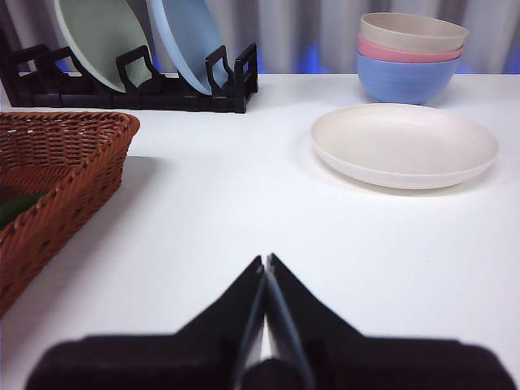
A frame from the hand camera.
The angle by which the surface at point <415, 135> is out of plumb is 84 degrees.
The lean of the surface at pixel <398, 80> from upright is 16 degrees.
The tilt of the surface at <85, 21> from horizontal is 76 degrees.
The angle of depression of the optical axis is 33 degrees.
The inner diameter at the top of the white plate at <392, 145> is 0.19 meters.
